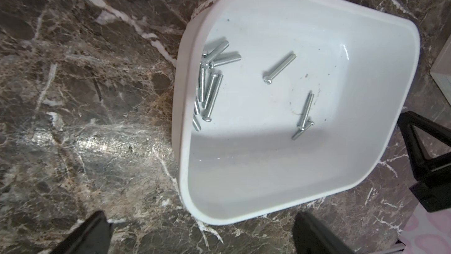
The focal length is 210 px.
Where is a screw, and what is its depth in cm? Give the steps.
Location: (267, 78)
Edges: (264, 82), (296, 55)
Span in the image = sqrt((296 - 264)^2 + (82 - 55)^2) = 42 px
True span: about 4.6 cm
Distance = focal length * true span / span in the image = 210 * 4.6 / 42 = 23.0 cm
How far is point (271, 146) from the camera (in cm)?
25.2
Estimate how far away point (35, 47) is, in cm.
13.6
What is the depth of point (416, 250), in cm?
58.9
